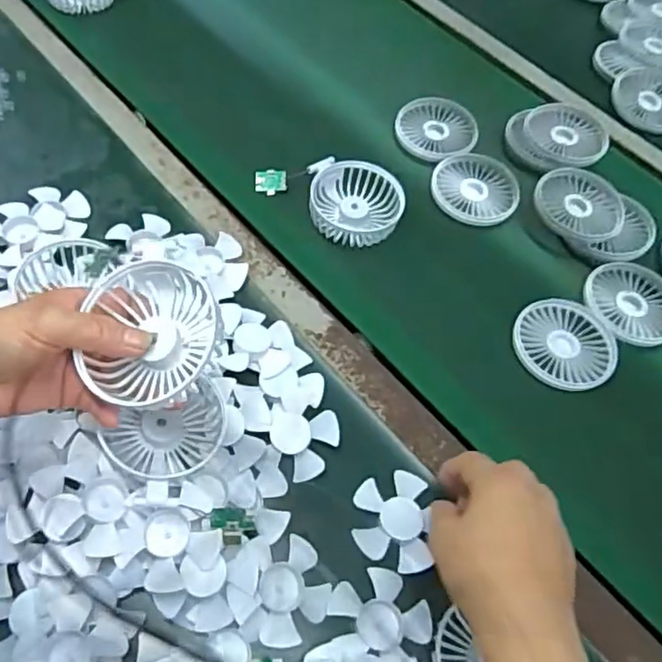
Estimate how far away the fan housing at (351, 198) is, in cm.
58.8
